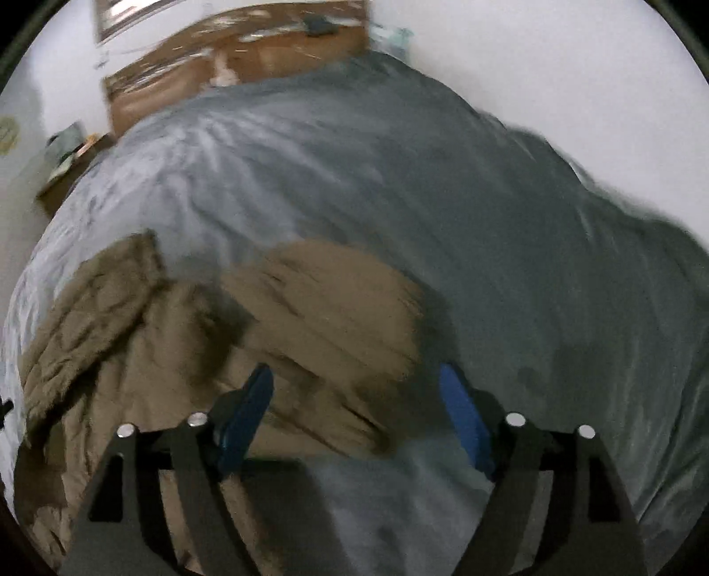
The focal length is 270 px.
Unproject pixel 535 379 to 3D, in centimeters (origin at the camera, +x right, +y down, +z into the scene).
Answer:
(21.0, 9.9, 25.2)

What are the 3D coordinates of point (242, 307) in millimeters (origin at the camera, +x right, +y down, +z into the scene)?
(-139, 18, 323)

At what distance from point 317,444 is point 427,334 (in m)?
0.167

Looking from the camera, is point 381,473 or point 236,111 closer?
point 381,473

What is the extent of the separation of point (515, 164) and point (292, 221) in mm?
524

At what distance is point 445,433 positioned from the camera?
232 millimetres

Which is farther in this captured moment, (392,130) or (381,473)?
(392,130)

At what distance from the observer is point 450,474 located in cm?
20.6

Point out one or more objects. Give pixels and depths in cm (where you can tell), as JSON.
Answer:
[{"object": "coat", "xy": [309, 310]}, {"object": "bedspread", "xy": [553, 288], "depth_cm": 32.0}]

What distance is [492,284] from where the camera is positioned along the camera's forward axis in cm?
33.3

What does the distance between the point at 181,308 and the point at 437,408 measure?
298 millimetres

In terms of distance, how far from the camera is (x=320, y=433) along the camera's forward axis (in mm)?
224

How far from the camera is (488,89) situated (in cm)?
66.5

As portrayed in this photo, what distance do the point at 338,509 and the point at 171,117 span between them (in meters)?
1.541

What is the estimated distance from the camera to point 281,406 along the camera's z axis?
232mm

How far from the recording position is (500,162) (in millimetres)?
509

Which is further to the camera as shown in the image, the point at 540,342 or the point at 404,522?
the point at 540,342

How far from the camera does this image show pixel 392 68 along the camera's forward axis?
1028mm
